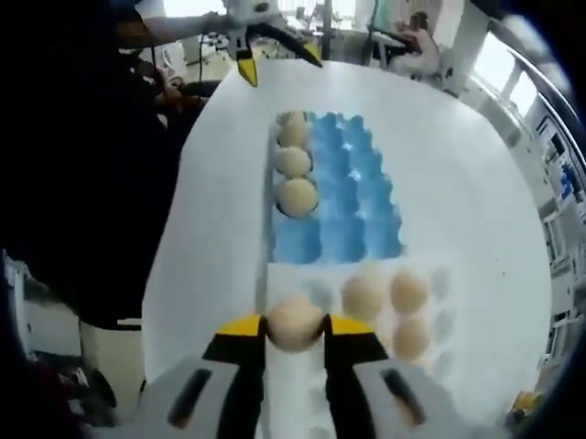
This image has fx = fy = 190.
Distance from camera: which is greater, the point at (374,227) or the point at (245,326)?
(1) the point at (374,227)
(2) the point at (245,326)
1
Distance from camera: which is greater, the point at (434,178) or the point at (282,241)?
(1) the point at (282,241)
(2) the point at (434,178)
2
Distance from camera: which is greater, the point at (408,159) or the point at (203,313)?
(1) the point at (408,159)
(2) the point at (203,313)
1
Find the distance between the point at (410,367) and the camera.
(1) 195 mm
(2) 46 mm
(3) 95 mm
(4) 402 mm
2
Roughly how far is the point at (245,326) from the point at (434,178) in the actual scene?
(1) 345 mm
(2) 716 mm
1
